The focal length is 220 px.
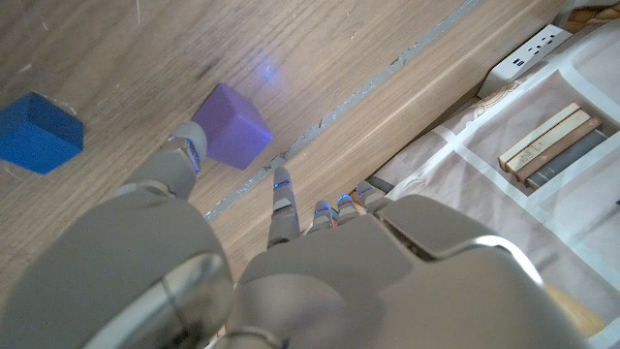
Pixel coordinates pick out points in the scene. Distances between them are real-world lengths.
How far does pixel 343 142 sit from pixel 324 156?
35 mm

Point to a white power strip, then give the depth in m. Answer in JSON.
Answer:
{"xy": [528, 52], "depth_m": 0.408}

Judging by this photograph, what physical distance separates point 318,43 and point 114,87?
0.497 ft

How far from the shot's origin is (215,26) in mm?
141

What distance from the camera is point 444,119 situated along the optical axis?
18.74 inches

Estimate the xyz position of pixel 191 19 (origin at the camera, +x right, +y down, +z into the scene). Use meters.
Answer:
(-0.069, -0.089, 0.132)

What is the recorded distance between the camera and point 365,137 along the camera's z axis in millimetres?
349

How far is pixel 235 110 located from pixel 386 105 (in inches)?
9.50

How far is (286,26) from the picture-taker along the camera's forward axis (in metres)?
0.16

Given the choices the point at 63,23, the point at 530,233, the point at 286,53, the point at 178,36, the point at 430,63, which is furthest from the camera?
the point at 530,233

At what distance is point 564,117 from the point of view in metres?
0.38

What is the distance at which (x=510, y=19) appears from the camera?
0.33 meters

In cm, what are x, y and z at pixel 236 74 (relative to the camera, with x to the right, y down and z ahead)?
(-5.4, -7.6, 17.0)

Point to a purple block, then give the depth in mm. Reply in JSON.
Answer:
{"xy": [231, 127], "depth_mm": 151}

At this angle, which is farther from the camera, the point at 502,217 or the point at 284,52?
the point at 502,217

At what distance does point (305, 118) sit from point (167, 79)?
137 mm

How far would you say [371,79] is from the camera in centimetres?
25.9

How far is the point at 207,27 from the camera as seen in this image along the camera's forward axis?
13.9 cm

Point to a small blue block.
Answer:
(38, 133)

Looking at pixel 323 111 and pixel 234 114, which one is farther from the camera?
pixel 323 111
